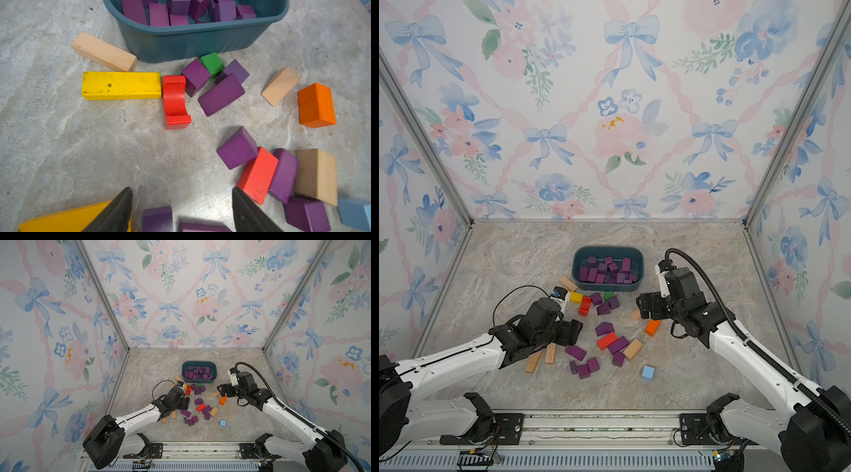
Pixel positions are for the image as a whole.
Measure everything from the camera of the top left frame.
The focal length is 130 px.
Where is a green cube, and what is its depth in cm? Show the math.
Location: (211, 63)
Edges: (206, 54), (218, 72)
Apparent size = √((218 − 206)² + (72 − 54)²) = 22 px
True size ≈ 3.0 cm
Distance = focal length × true size / apparent size = 130 × 3.0 / 22 = 17.7 cm
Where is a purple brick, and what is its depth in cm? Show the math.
Location: (157, 219)
Edges: (142, 218), (172, 218)
Apparent size = 172 − 142 = 30 px
True size ≈ 3.0 cm
Distance = focal length × true size / apparent size = 130 × 3.0 / 30 = 13.0 cm
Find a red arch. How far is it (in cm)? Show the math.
Location: (174, 100)
Edges: (163, 103), (184, 101)
Apparent size = √((184 − 163)² + (103 − 101)²) = 21 px
True size ≈ 2.8 cm
Distance = focal length × true size / apparent size = 130 × 2.8 / 21 = 17.3 cm
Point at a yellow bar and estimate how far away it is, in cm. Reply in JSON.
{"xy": [120, 85], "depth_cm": 15.7}
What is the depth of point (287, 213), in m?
0.167
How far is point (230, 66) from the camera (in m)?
0.179
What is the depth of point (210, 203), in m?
0.157
